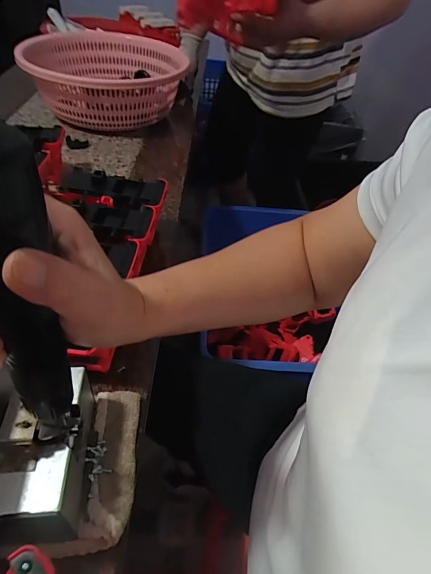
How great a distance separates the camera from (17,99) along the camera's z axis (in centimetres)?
103.8

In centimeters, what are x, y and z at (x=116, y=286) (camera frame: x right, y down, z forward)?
(-5.3, 0.0, 19.7)

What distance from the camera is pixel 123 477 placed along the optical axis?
0.343 m

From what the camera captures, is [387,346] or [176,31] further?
[176,31]

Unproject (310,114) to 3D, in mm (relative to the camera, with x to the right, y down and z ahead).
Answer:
(262, -479, 1016)

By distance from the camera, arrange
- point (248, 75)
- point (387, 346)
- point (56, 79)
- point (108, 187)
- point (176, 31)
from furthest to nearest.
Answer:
1. point (176, 31)
2. point (248, 75)
3. point (56, 79)
4. point (108, 187)
5. point (387, 346)

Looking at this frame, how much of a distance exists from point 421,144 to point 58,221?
211 mm

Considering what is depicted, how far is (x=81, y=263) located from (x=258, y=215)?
3.424 ft

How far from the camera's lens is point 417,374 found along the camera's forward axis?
0.156 m

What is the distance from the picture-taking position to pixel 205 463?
1.521 feet

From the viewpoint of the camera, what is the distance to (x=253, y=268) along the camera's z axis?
30.7 centimetres

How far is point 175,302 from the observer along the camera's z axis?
24.9 cm

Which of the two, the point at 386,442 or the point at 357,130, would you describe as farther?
the point at 357,130

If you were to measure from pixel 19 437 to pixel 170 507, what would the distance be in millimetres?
737

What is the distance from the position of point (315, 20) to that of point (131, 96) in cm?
40.0

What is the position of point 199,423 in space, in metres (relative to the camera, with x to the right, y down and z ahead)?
(-0.020, 0.176, 0.472)

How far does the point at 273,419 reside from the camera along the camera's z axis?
46.4cm

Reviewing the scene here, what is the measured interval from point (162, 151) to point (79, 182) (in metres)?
0.369

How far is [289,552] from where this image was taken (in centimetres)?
22.8

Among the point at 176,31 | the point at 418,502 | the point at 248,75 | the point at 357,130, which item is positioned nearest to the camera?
the point at 418,502

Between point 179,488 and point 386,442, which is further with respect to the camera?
point 179,488

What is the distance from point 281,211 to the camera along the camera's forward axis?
117.5cm

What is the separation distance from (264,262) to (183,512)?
0.812m
